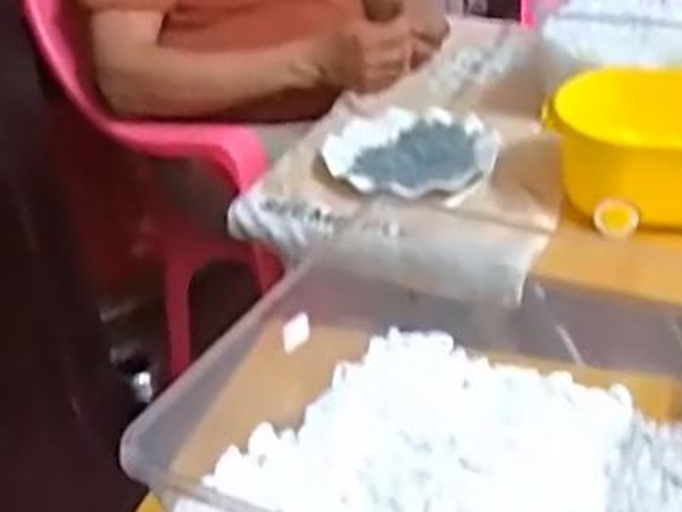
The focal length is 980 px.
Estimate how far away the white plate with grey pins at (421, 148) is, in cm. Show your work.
Endpoints: (320, 152), (499, 152)
Actual size ≈ 19.5 cm
Size in pixels = 499 - 320 = 179 px
Depth = focal length × actual size / size in pixels = 980 × 19.5 / 179 = 106.8 cm
